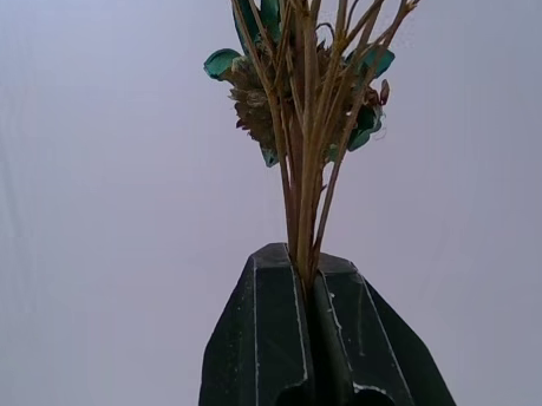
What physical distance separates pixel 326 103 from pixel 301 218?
0.90 inches

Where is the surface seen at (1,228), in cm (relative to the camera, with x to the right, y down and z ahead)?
(-39.4, 3.7, 66.7)

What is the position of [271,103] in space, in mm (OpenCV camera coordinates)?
(0, -20, 96)

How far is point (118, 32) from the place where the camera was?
63.1 centimetres

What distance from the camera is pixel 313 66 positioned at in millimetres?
90

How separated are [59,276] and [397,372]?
69.5 centimetres

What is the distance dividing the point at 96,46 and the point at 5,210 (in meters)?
0.271

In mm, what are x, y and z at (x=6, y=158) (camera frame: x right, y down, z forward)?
(-381, -64, 659)

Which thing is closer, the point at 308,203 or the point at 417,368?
the point at 417,368

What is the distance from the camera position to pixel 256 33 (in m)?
0.096

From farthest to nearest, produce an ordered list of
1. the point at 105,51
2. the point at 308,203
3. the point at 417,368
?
the point at 105,51
the point at 308,203
the point at 417,368

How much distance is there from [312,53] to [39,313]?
2.323 feet

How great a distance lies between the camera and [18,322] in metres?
0.676

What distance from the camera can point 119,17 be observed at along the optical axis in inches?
24.81

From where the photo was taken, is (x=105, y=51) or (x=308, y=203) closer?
(x=308, y=203)

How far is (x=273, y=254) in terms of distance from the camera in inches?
3.44

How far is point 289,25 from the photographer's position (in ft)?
0.307

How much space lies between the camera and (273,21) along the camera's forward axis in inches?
3.76

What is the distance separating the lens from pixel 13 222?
0.665 m

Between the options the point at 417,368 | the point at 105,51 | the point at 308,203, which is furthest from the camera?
the point at 105,51

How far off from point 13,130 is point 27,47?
116mm

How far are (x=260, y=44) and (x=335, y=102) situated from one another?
2.1 centimetres

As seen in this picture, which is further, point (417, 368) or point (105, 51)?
point (105, 51)
